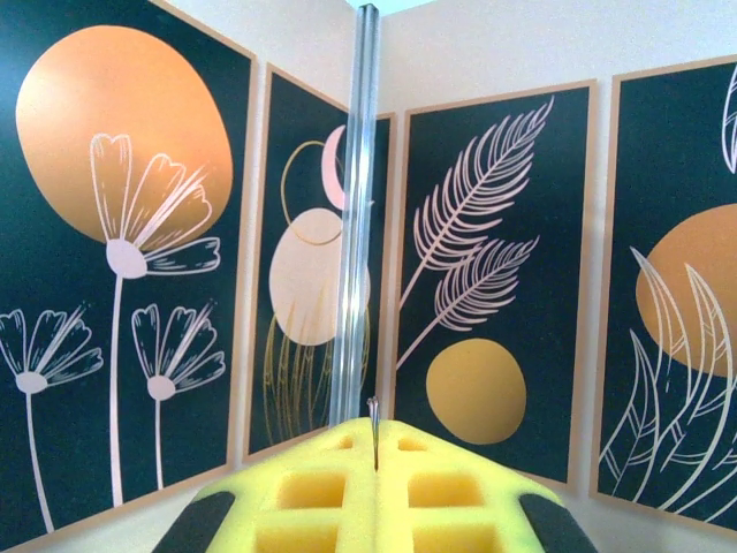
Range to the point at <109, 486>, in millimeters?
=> about 536 mm
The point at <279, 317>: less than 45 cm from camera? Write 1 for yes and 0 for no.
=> 0
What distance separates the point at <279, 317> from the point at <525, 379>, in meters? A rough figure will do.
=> about 0.42 m
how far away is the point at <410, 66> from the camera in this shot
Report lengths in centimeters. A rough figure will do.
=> about 86 cm
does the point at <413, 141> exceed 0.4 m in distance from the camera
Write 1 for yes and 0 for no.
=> 1
